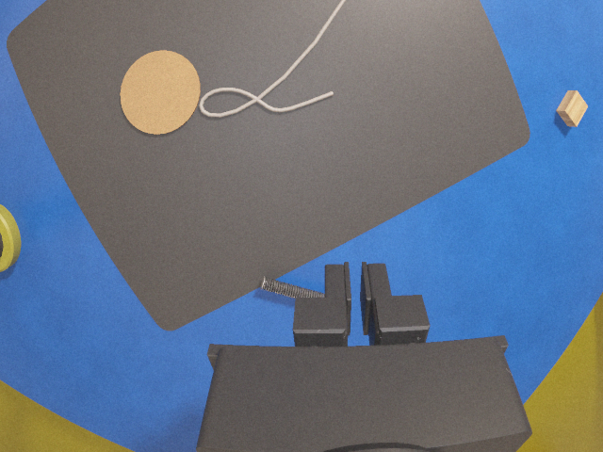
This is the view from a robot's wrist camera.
In terms of depth, which comes first from the camera: the coaster at column 160, row 92 or the spot at column 582, row 423? Answer in a sentence. The coaster at column 160, row 92 is closer to the camera.
Is the spot at column 563, row 155 in front of the spot at column 123, row 70, as seen from the camera? nope
In three-dimensional space, how far apart are the coaster at column 160, row 92 and the spot at column 582, row 423? Round it. Tell me briefly. My estimate is 276 cm.
Looking at this photo, what's the depth of the block at column 572, row 108? Round it. Tell me briefly. Estimated at 37 cm.
Tell me the distance between the camera and the bolt at column 288, row 289. Round it. Tell me briefly. Around 41 cm.
How far is the block at column 572, row 108 away from the spot at column 308, row 181? Round it. Tell me briefly. 36 cm
What distance is the spot at column 437, row 168 from the camera at? Round it. Tell me briefly. I'd say 40 cm.
